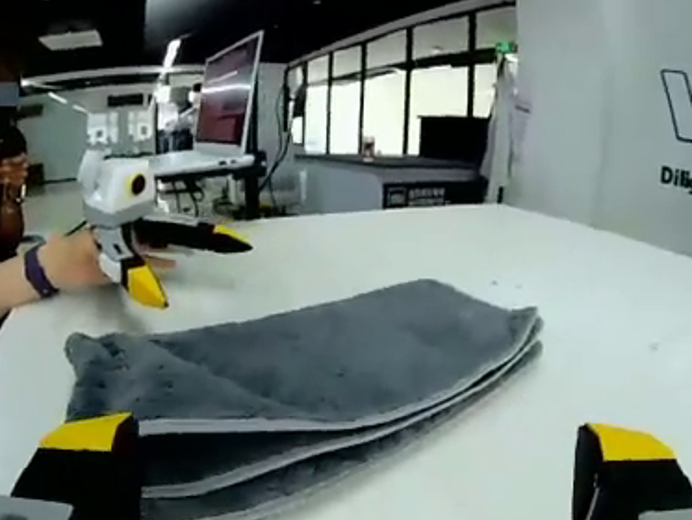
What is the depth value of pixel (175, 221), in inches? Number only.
16.2

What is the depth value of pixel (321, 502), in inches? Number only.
7.1

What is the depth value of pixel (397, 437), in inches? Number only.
8.9

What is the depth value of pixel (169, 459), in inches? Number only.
7.1

